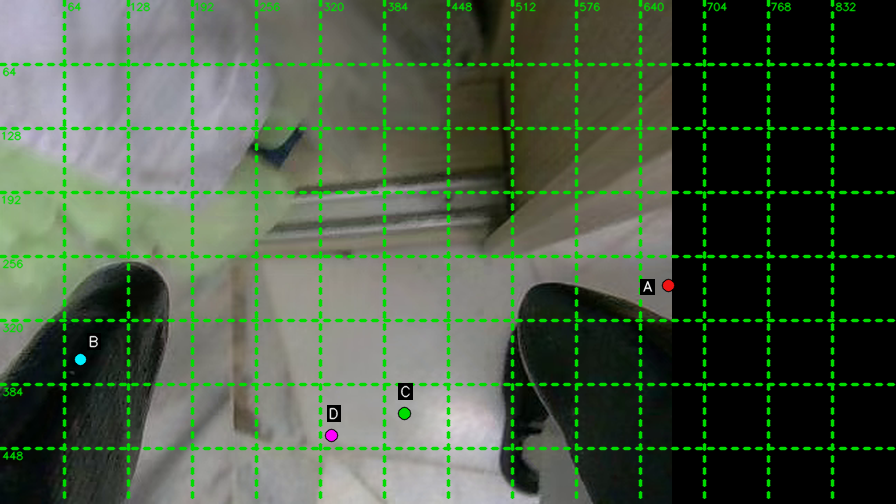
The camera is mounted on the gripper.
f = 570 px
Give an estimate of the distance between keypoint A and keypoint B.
64.4 cm
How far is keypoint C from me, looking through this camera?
64.8 cm
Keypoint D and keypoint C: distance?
9.1 cm
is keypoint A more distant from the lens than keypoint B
yep
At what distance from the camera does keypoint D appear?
65.8 cm
